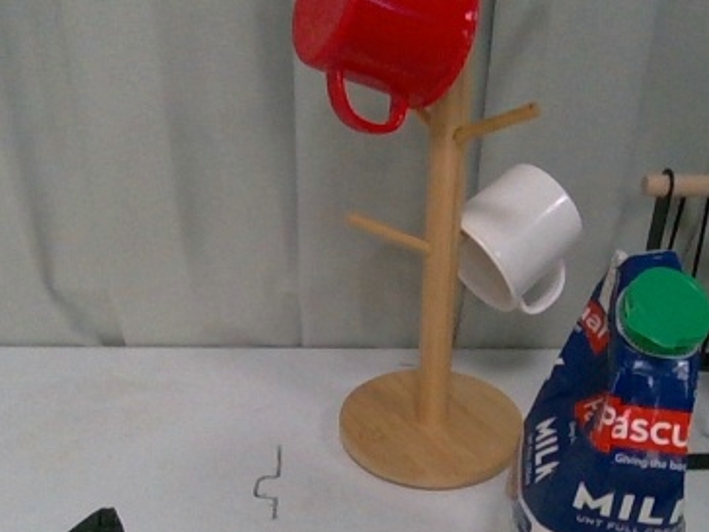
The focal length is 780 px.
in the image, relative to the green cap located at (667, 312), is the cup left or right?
left

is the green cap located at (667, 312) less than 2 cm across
no

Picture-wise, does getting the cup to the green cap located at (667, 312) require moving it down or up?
down

